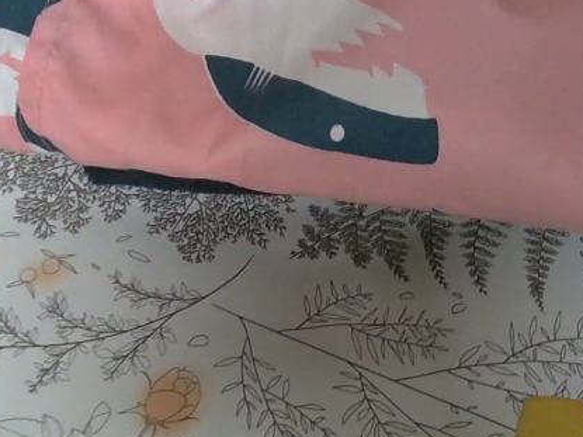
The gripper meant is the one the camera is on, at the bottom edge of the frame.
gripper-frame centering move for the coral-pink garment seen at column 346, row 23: right by 0.028 m, then up by 0.058 m
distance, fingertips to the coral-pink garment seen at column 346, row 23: 0.102 m
